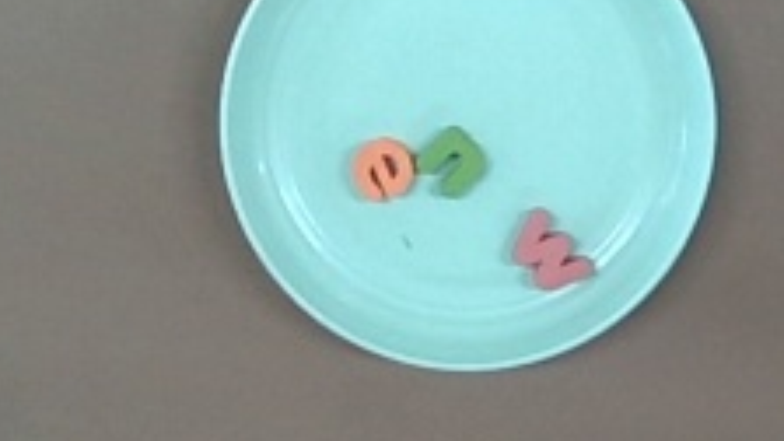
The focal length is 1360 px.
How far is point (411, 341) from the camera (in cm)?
57.1
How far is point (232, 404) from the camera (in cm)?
59.8
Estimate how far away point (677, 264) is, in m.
0.580
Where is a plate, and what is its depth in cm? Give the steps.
Location: (498, 12)
Edge pixels: (222, 124), (715, 124)
Size in pixels = 715 - 222 = 493 px
Actual size: about 19.8 cm
Distance = focal length * actual size / size in pixels = 1360 * 19.8 / 493 = 54.6 cm
